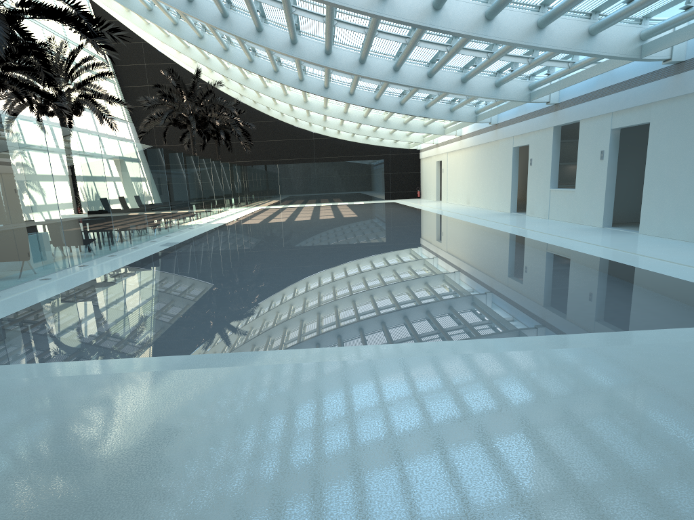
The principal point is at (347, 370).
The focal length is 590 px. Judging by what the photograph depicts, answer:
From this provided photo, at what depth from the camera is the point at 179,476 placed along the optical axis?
2.96m

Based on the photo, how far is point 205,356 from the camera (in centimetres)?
520

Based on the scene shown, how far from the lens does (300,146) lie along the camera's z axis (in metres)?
40.0

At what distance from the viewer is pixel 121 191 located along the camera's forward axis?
584 inches

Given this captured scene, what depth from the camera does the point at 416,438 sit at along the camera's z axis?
10.7 ft

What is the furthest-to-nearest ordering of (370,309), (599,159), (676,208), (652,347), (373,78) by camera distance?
(373,78)
(599,159)
(676,208)
(370,309)
(652,347)

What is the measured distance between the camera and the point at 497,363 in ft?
14.7

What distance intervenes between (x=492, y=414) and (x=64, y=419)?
2698mm

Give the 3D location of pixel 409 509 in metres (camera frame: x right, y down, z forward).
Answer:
(0.27, 0.61, 2.57)

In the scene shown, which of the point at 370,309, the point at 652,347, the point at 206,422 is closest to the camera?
the point at 206,422

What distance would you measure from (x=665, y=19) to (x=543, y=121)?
8.09m

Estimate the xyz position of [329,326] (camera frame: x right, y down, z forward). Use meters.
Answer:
(-0.18, -0.45, 6.11)

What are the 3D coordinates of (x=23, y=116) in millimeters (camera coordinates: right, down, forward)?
(-13190, -10351, 24082)

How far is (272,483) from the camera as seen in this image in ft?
9.36

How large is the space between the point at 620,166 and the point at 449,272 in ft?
29.1

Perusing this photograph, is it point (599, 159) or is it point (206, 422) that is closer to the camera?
point (206, 422)

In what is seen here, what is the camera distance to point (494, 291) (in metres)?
7.50

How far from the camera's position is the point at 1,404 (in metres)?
4.12

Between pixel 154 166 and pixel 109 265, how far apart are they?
7378 millimetres

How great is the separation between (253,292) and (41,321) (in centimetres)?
269

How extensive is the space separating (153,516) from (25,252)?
9000mm

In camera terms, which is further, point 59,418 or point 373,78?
point 373,78

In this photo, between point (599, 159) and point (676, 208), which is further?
point (599, 159)
